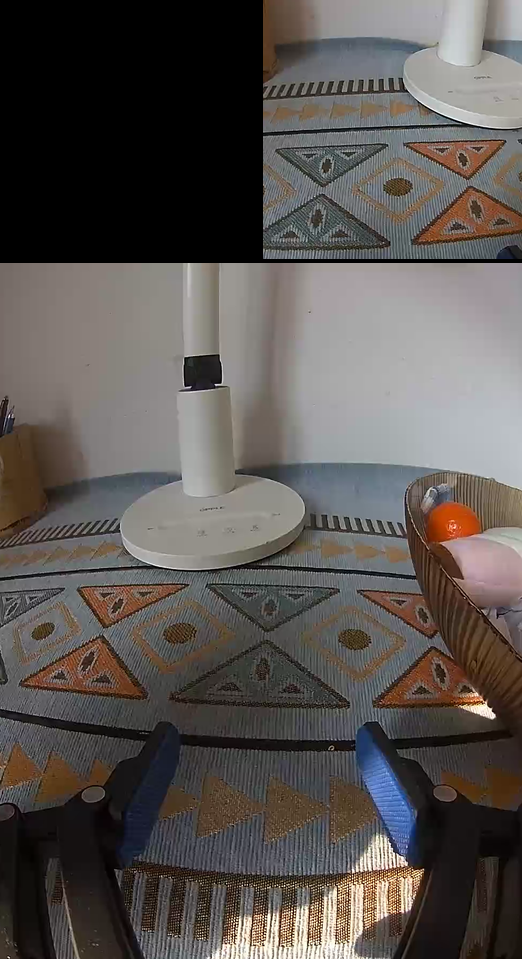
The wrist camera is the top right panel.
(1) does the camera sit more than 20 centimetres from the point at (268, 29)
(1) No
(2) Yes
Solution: 2
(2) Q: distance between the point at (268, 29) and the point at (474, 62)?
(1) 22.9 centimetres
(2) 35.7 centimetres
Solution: 1
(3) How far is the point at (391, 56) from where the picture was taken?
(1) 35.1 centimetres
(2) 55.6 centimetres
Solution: 1
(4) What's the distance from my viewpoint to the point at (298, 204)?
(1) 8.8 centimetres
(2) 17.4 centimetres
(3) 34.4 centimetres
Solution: 2
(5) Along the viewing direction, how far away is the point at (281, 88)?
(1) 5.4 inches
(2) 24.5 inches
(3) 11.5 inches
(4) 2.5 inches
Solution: 3
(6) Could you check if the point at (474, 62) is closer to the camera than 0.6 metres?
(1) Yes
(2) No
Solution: 1
